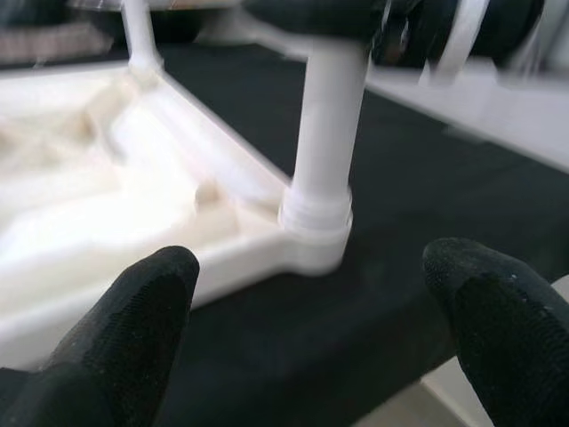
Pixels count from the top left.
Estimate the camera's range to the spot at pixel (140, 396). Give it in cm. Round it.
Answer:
7
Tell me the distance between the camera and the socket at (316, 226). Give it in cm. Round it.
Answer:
23
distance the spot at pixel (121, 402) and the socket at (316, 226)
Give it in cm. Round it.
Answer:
18
